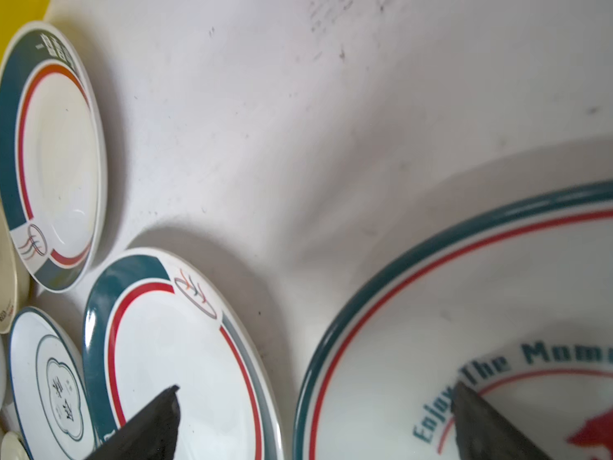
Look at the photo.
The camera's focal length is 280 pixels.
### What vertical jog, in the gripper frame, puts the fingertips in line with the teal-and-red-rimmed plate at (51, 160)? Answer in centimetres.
up 4.2 centimetres

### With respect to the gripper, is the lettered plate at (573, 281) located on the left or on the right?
right

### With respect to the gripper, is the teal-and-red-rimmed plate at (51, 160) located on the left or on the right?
left

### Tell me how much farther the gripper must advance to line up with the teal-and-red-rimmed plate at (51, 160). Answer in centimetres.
approximately 17.5 centimetres

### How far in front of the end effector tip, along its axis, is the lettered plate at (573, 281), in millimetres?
approximately 7 millimetres

